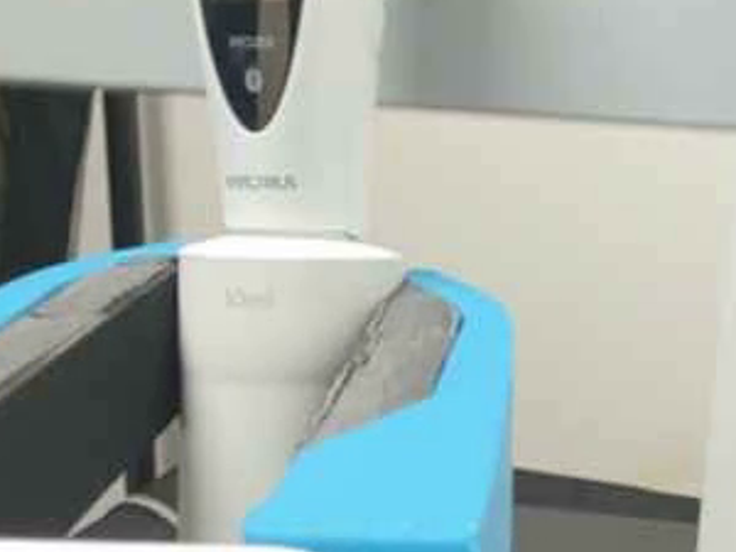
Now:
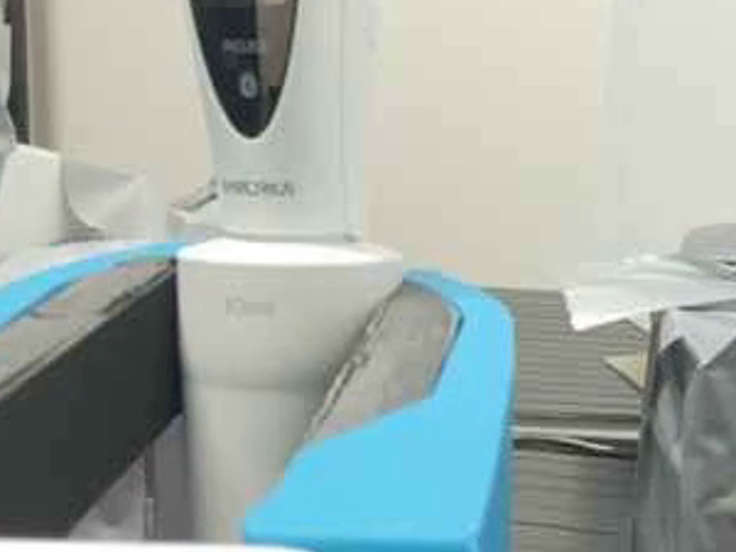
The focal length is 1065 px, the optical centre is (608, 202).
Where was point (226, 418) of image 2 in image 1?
moved
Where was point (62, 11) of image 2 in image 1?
[177, 123]
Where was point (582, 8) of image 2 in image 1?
hidden
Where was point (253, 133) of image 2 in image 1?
moved
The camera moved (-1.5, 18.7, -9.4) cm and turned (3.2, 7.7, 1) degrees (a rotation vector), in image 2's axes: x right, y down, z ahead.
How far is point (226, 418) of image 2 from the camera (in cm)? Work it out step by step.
Match in image 1: it moved, so can't triangulate
Depth ≈ 12.6 cm
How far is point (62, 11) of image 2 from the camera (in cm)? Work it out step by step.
Match in image 1: (177, 123)
Lens distortion: too large to triangulate
Depth ≈ 112.1 cm
